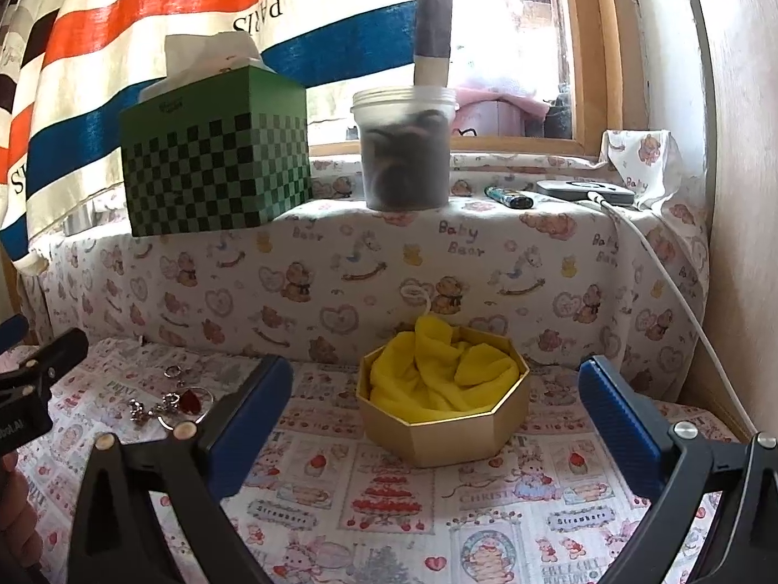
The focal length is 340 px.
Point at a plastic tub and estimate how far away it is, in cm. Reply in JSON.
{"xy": [403, 123], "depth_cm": 25.8}
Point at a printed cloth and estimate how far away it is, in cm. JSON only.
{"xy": [529, 524], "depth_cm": 13.8}
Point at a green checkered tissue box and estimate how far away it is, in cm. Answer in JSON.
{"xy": [215, 153], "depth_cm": 22.2}
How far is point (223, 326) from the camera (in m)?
0.296
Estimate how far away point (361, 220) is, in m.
0.266
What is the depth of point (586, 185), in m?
0.305
